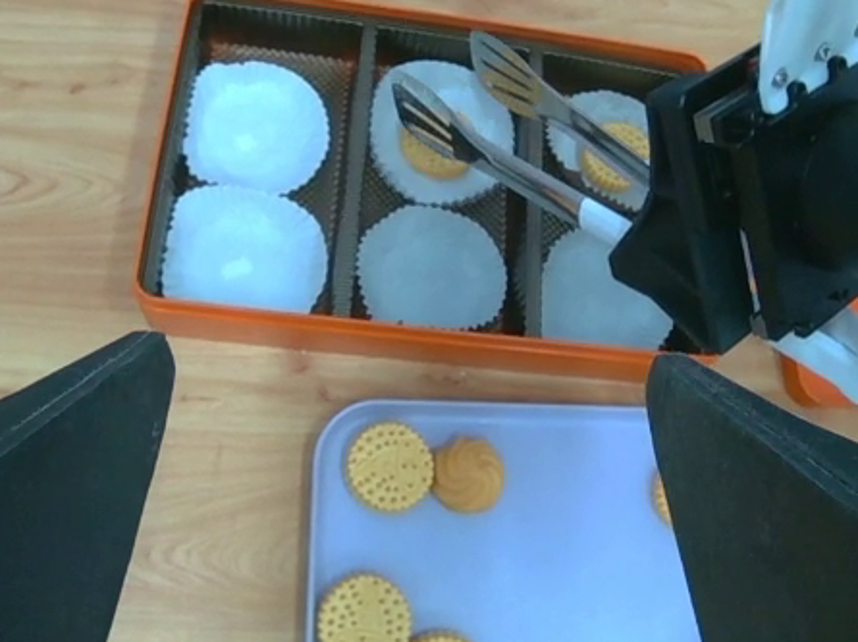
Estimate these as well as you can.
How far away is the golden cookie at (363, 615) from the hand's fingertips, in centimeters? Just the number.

31.3

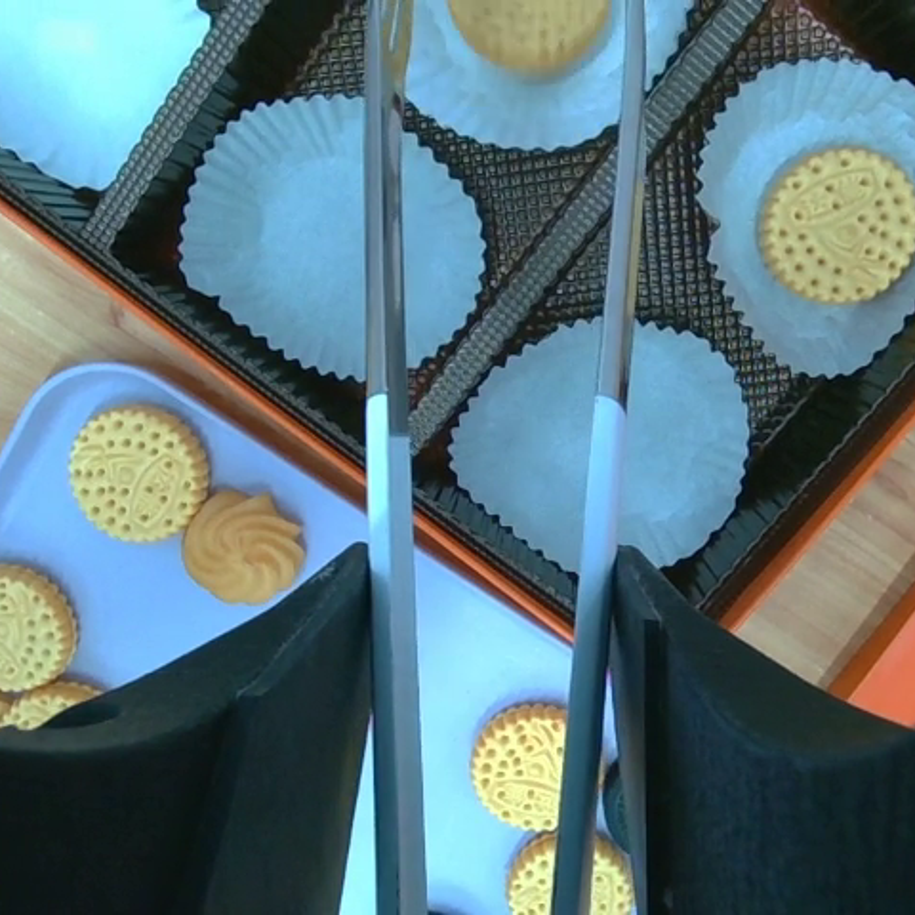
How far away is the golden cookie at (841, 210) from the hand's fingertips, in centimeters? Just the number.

17.0

